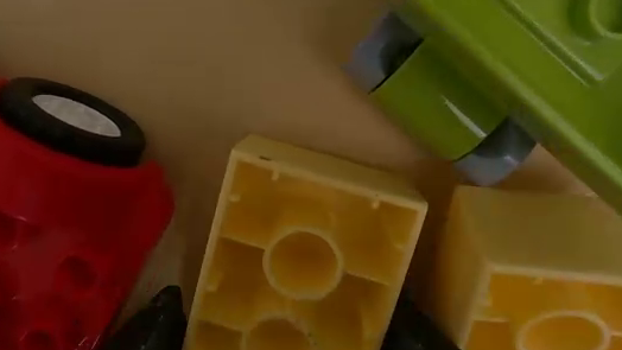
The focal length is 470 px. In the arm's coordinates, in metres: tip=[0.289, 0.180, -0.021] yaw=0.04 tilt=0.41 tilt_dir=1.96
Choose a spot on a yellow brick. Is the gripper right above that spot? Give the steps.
Yellow brick: pixel (305, 261)
Spot straight below the gripper: (274, 312)
Error right in the image ≈ 0.008 m
Error up in the image ≈ 0.016 m
Image right, in the arm's axes = (cos(yaw), sin(yaw)) = (cos(0.04), sin(0.04)) = (0.999, 0.040)
Image up, in the arm's axes = (-sin(yaw), cos(yaw)) = (-0.040, 0.999)
Move = error right × image right + error up × image up = 0.008 × (0.999, 0.040) + 0.016 × (-0.040, 0.999) = (0.007, 0.016) m
Goal = tip + move = (0.289, 0.180) + (0.007, 0.016) = (0.296, 0.196) m
Length of the move = √(0.007² + 0.016²) = 0.017 m
Lined up (within 0.02 m)? 0.017 < 0.02, so yes
